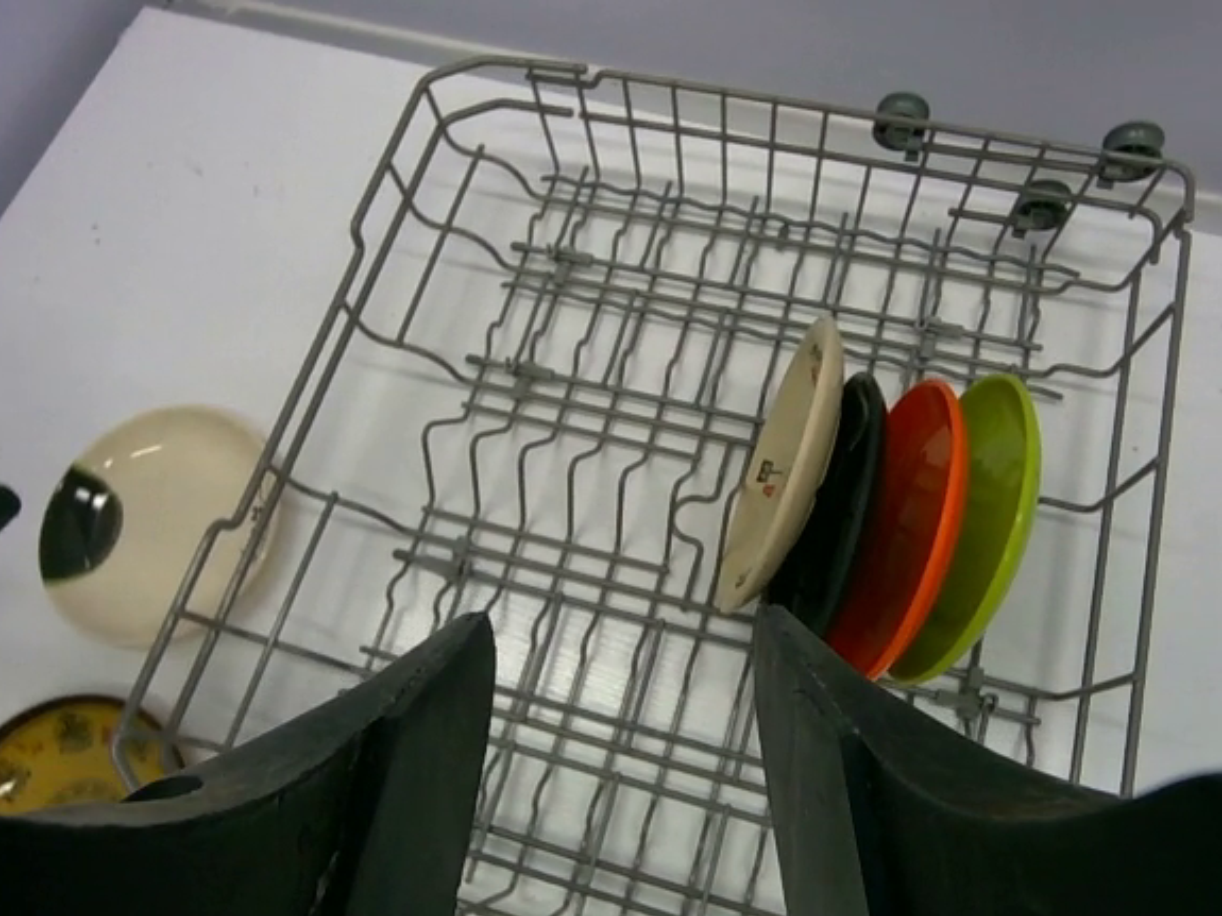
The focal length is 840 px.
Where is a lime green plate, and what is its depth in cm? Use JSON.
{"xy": [999, 413], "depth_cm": 36.7}
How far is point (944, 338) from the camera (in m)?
0.50
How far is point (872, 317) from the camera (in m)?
0.50
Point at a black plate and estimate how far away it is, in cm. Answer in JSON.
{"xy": [810, 579], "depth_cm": 35.3}
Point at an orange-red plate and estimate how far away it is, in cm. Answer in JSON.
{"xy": [910, 536], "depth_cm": 34.3}
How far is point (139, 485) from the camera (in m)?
0.52
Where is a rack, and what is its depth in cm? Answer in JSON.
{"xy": [598, 256], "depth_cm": 54.0}
